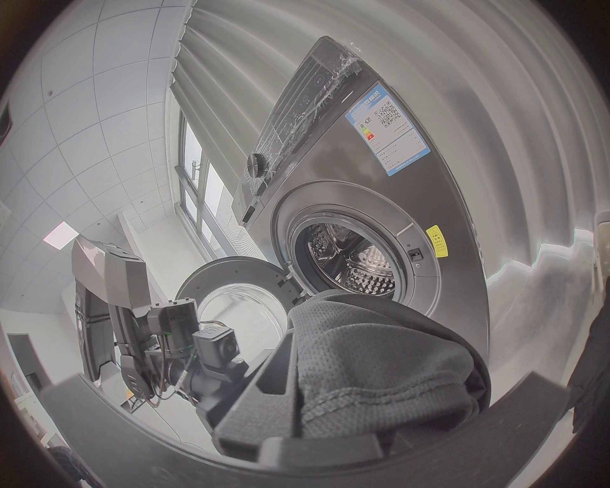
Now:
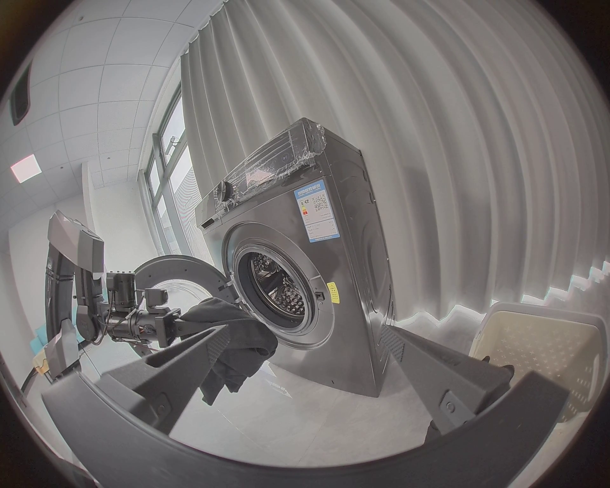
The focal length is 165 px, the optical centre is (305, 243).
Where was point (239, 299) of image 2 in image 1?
[304, 292]
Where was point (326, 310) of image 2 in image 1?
[427, 273]
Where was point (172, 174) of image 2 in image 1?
[205, 196]
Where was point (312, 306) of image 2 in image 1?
[405, 274]
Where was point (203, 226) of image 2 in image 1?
[244, 220]
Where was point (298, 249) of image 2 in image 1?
[374, 195]
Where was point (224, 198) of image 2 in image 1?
[258, 173]
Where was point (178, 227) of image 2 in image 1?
[225, 242]
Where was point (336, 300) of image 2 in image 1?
[443, 252]
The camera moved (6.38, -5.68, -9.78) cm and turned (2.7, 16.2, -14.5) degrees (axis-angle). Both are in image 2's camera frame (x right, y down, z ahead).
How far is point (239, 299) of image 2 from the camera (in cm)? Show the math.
Same point in image 1: (304, 292)
Lens distortion: small
With the camera's turn undone = (304, 292) rotated by (-2.7, -16.2, 14.5) degrees = (242, 295)
Disparity in y = 295 - 299 = -4 px, too small to triangulate
Depth ≈ 60.9 cm
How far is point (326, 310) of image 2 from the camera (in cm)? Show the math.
Same point in image 1: (427, 273)
Lens distortion: too large to triangulate
Depth ≈ 38.6 cm
